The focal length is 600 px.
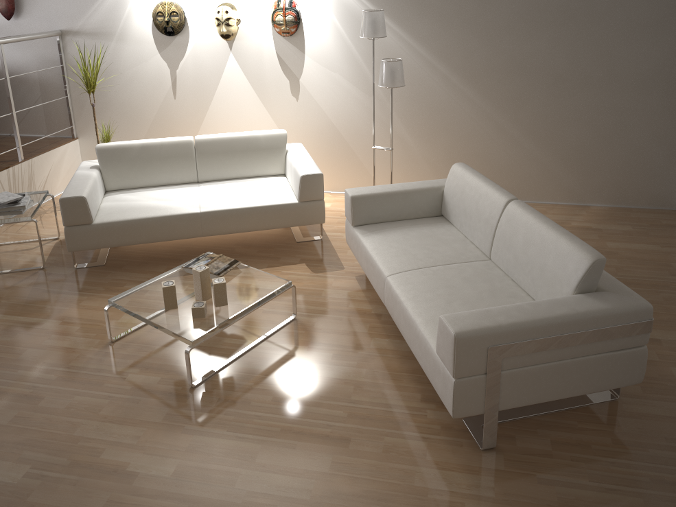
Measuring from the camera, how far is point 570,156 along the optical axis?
496cm

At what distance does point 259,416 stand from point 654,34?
3990mm

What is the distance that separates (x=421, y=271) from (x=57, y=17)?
4.35 metres

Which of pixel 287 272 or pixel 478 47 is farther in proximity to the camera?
pixel 478 47

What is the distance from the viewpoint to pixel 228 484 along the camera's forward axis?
99.9 inches

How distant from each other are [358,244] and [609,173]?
2.54 metres

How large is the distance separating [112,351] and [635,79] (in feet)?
13.8

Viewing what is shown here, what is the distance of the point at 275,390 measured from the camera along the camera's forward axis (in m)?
3.05

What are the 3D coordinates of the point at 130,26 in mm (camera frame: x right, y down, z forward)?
(-1897, -2058, 5232)

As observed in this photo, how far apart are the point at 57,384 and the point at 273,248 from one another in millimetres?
1792

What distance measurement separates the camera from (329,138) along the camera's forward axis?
5.31 m

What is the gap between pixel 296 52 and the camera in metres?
5.04

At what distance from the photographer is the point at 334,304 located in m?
3.75

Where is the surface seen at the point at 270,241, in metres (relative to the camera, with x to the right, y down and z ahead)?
(-0.52, -0.10, 4.60)

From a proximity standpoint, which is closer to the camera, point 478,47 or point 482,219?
point 482,219

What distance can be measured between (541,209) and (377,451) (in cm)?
307

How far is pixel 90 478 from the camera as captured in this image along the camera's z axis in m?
2.58

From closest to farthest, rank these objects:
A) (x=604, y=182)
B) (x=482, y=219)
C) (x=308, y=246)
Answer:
(x=482, y=219) → (x=308, y=246) → (x=604, y=182)

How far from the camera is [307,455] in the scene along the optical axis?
8.75 feet

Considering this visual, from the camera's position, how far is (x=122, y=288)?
3988mm

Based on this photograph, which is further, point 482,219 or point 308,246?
point 308,246

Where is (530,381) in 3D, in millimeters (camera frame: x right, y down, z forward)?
(787, 515, 2569)

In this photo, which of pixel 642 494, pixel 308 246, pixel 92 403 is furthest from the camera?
pixel 308 246
